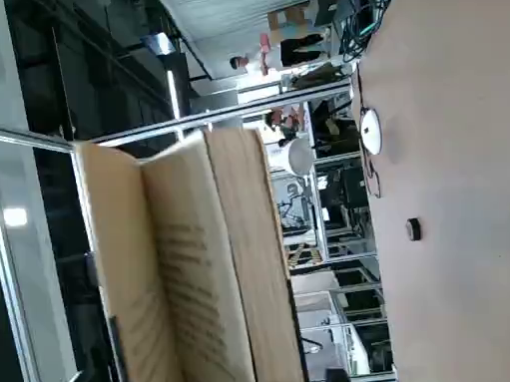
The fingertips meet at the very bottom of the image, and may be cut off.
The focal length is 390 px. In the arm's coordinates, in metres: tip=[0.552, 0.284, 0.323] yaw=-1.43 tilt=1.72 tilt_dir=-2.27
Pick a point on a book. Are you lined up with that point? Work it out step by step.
Book: pixel (192, 271)
Spot straight below the gripper: (215, 371)
Gap right in the image ≈ -0.017 m
Gap up in the image ≈ -0.038 m (as if seen from straight overhead; perspective puts the point's pixel above the landing spot)
Image right, in the arm's axes = (cos(yaw), sin(yaw)) = (cos(-1.43), sin(-1.43)) = (0.140, -0.990)
Image up, in the arm's axes = (-sin(yaw), cos(yaw)) = (0.990, 0.140)
Move = gap right × image right + gap up × image up = -0.017 × (0.140, -0.990) + (-0.038) × (0.990, 0.140) = (-0.040, 0.012) m
Target = tip + move = (0.552, 0.284) + (-0.040, 0.012) = (0.512, 0.296) m
Distance to move = √((-0.040)² + 0.012²) = 0.042 m
Lined up (within 0.02 m)? 0.042 ≥ 0.02, so no
